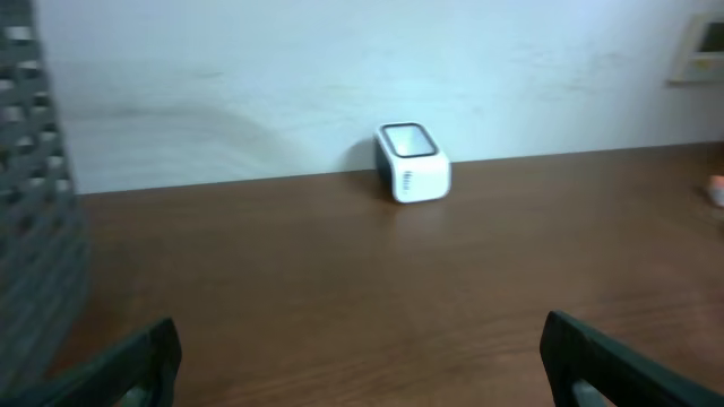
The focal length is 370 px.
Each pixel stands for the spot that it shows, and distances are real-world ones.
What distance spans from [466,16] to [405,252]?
15.83 inches

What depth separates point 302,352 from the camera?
1.018ft

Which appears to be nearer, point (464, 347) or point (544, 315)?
point (464, 347)

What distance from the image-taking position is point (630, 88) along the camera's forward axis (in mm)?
726

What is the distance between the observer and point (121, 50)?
488 mm

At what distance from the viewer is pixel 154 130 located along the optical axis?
544 mm

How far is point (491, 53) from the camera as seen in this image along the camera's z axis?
2.038ft

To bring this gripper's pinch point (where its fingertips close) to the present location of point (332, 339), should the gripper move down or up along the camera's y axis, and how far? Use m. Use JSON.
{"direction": "down", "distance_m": 0.085}

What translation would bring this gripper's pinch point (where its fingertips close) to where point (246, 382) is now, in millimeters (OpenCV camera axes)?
(-90, 105, 188)

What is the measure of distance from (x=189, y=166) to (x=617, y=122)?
0.829 metres

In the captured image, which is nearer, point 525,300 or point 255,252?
point 525,300

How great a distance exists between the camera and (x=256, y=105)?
0.564m

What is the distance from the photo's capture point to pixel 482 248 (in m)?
0.450

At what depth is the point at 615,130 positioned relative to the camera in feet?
2.508

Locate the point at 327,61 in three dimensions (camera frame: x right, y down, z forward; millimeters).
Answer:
(-55, -219, 561)

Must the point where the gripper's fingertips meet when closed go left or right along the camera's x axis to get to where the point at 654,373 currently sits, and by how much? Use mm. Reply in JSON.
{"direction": "right", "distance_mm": 51}

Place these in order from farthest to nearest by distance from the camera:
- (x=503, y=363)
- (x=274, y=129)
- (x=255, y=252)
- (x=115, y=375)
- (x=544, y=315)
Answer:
(x=274, y=129), (x=255, y=252), (x=544, y=315), (x=503, y=363), (x=115, y=375)

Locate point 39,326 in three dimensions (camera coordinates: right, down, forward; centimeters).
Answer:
(-24.7, 9.3, 27.7)

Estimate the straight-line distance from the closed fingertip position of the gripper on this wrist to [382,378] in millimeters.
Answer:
221

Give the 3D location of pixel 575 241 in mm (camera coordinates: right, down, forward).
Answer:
(271, 47, 466)

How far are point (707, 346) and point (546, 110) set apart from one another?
1.604 feet

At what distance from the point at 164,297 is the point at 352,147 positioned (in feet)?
1.238

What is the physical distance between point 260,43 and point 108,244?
0.335 metres

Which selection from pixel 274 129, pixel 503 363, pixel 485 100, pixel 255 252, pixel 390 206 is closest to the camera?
pixel 503 363

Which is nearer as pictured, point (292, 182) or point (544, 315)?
point (544, 315)

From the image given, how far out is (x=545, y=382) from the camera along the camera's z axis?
11.29 inches

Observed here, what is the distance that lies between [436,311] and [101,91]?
52.7cm
